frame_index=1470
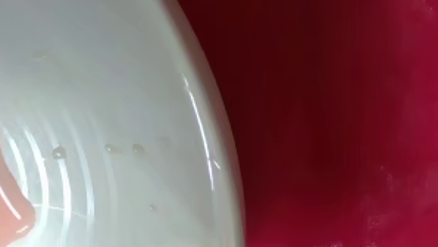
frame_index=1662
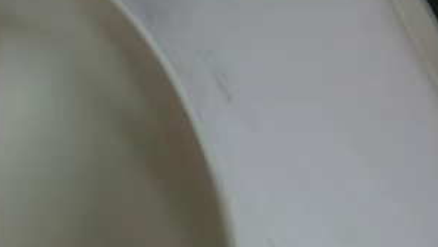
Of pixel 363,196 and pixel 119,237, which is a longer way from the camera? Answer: pixel 363,196
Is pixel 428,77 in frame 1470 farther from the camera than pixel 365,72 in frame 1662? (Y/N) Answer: N
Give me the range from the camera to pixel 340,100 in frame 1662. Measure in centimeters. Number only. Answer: 48.0
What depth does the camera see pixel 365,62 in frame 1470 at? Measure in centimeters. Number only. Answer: 8.7
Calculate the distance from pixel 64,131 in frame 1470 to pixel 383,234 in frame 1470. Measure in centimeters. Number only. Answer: 7.8
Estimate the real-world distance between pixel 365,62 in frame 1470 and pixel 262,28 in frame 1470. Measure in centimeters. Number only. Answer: 2.1
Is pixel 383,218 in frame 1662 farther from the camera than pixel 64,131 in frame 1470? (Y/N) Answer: Y
